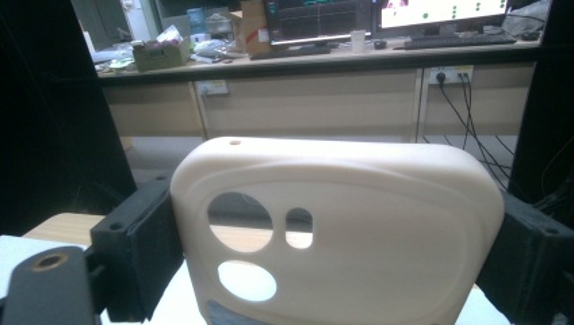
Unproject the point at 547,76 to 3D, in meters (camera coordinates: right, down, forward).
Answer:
(0.862, -0.285, 0.966)

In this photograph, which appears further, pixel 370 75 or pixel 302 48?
pixel 302 48

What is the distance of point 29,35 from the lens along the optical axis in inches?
45.03

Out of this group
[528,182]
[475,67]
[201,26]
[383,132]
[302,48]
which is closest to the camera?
[528,182]

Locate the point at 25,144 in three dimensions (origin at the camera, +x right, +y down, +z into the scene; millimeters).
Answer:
(-1113, -79, 1242)

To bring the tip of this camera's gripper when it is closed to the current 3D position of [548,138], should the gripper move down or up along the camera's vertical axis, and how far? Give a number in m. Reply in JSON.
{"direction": "up", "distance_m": 0.092}

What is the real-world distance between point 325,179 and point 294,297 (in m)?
0.037

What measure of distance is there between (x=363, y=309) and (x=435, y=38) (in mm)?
1755

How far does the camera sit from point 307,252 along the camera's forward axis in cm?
7.7

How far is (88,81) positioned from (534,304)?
1.491 m

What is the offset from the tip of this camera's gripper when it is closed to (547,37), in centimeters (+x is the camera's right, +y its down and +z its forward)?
(81.5, -40.4, 81.3)

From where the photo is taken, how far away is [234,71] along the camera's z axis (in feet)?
3.619

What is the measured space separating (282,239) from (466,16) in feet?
6.426

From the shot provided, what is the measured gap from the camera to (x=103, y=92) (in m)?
1.241

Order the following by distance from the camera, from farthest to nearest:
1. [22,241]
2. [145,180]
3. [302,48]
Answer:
[145,180] → [302,48] → [22,241]

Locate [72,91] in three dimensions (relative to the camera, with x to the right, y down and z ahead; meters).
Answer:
(-0.912, -0.304, 1.242)

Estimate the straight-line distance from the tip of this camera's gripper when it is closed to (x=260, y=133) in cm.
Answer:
163.9

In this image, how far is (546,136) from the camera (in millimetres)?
1047

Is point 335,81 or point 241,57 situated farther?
point 241,57

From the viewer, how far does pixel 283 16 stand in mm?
1717

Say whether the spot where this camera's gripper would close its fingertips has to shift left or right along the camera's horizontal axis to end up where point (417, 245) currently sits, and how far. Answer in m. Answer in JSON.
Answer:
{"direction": "right", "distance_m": 0.023}

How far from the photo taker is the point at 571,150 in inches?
40.78

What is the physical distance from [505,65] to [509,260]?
5.109ft

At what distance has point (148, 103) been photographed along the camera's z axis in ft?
5.818

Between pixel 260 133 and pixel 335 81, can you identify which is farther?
pixel 260 133

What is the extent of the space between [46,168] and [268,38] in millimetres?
1343

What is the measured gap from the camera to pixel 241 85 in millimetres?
1608
